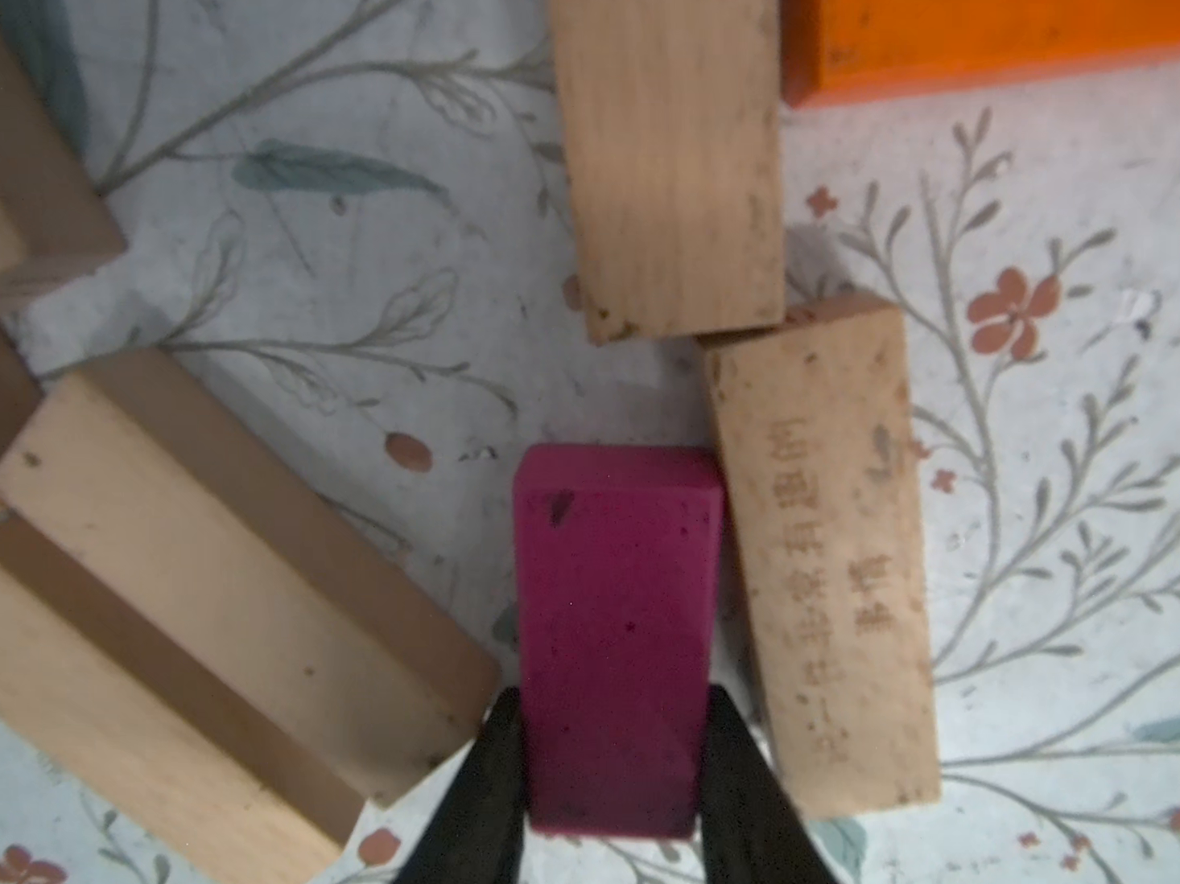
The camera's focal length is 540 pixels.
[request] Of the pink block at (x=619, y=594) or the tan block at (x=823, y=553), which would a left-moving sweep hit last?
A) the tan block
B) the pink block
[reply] B)
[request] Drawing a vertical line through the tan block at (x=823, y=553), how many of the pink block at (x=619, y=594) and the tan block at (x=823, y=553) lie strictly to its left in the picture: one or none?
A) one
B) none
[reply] A)
